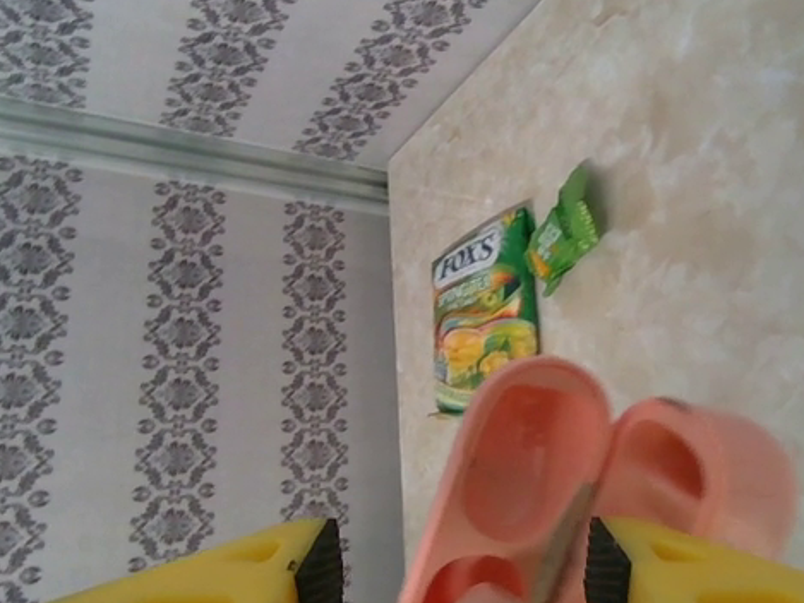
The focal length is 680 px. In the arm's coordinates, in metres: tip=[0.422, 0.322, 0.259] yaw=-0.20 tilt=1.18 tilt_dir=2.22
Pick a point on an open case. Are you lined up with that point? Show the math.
Open case: pixel (523, 461)
Where the gripper would land if lowered straight down: (553, 543)
Gap right in the image ≈ -0.002 m
Gap up in the image ≈ 0.012 m
Image right, in the arm's axes = (cos(yaw), sin(yaw)) = (cos(-0.20), sin(-0.20)) = (0.980, -0.199)
Image up, in the arm's axes = (-sin(yaw), cos(yaw)) = (0.199, 0.980)
Move = gap right × image right + gap up × image up = -0.002 × (0.980, -0.199) + 0.012 × (0.199, 0.980) = (0.000, 0.012) m
New position = tip + move = (0.422, 0.322) + (0.000, 0.012) = (0.422, 0.334) m
Distance to move = √(0.000² + 0.012²) = 0.012 m
Lined up (within 0.02 m)? 0.012 < 0.02, so yes
